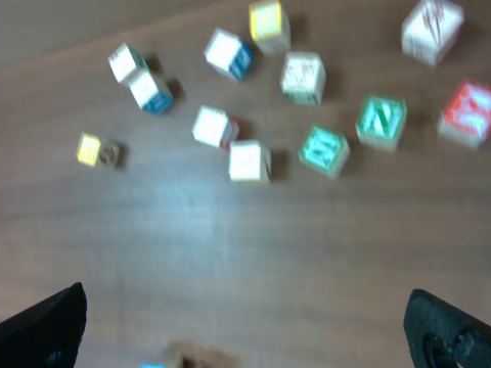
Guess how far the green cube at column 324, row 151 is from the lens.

Approximately 27.2 centimeters.

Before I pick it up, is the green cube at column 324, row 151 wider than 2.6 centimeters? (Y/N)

Y.

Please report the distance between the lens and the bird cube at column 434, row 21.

Approximately 24.9 centimeters.

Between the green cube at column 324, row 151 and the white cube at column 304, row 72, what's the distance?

Approximately 7.3 centimeters.

